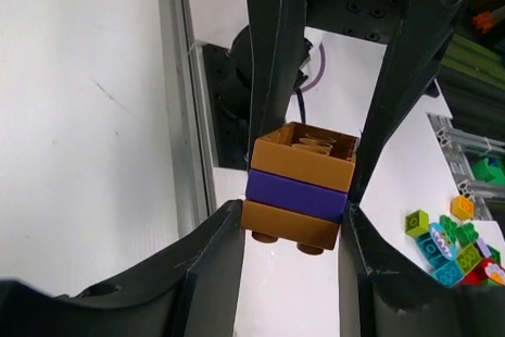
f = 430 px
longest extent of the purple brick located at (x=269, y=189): 31 mm.
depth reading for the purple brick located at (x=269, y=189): 135 mm.
